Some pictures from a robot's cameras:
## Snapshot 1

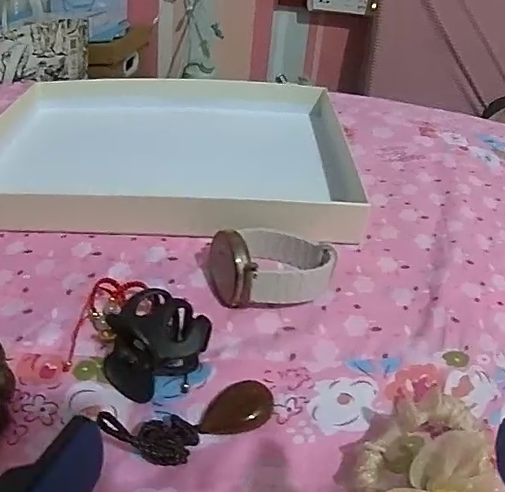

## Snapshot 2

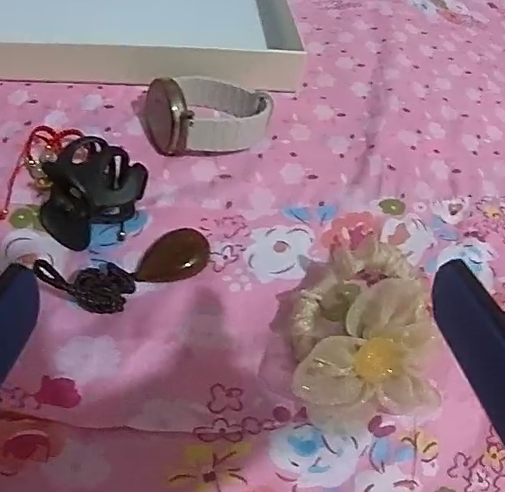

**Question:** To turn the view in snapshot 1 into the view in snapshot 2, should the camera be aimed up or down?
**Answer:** Down

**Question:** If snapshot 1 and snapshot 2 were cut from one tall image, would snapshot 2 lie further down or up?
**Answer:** Down

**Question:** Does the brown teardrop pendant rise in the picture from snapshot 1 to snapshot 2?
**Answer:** Yes

